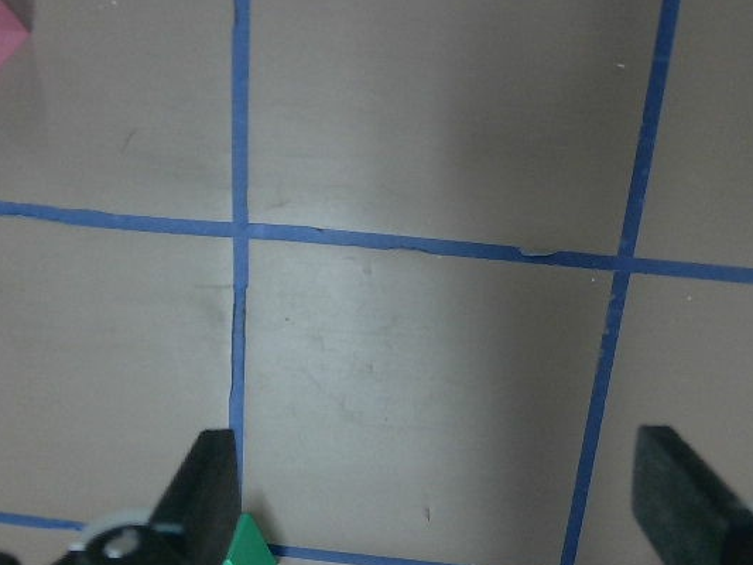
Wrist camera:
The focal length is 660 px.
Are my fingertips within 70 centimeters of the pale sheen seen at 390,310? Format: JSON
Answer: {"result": true}
